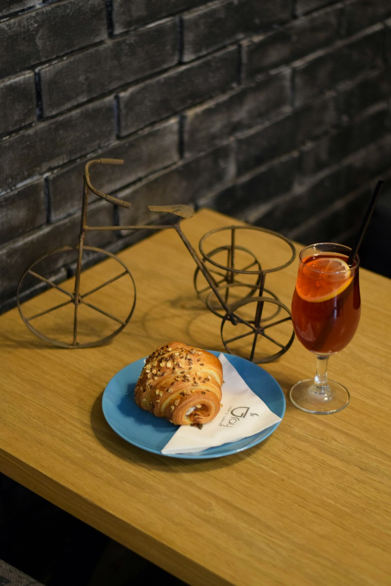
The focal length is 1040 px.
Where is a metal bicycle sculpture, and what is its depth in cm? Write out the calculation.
Pixel: (204, 269)
Endpoints: (36, 259), (289, 311)
Size in the image = sqrt((289 - 36)**2 + (311 - 259)**2) = 258 px
True size ~ 31.5 cm
Distance from the camera = focal length * true size / size in the image = 1040 * 31.5 / 258 = 127.0 cm
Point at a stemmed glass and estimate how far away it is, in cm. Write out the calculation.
Pixel: (325, 320)
Endpoints: (319, 413), (329, 243)
Size in the image = sqrt((329 - 319)**2 + (413 - 243)**2) = 170 px
True size ~ 18.2 cm
Distance from the camera = focal length * true size / size in the image = 1040 * 18.2 / 170 = 111.3 cm
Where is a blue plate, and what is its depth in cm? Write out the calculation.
Pixel: (164, 429)
Endpoints: (105, 415), (283, 403)
Size in the image = sqrt((283 - 105)**2 + (415 - 403)**2) = 178 px
True size ~ 19.2 cm
Distance from the camera = focal length * true size / size in the image = 1040 * 19.2 / 178 = 112.2 cm
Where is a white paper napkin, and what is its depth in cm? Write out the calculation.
Pixel: (227, 419)
Endpoints: (162, 452), (257, 396)
Size in the image = sqrt((257 - 162)**2 + (452 - 396)**2) = 110 px
True size ~ 11.7 cm
Distance from the camera = focal length * true size / size in the image = 1040 * 11.7 / 110 = 110.6 cm
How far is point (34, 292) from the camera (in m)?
1.392
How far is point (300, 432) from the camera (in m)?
1.114
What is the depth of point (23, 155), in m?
1.298
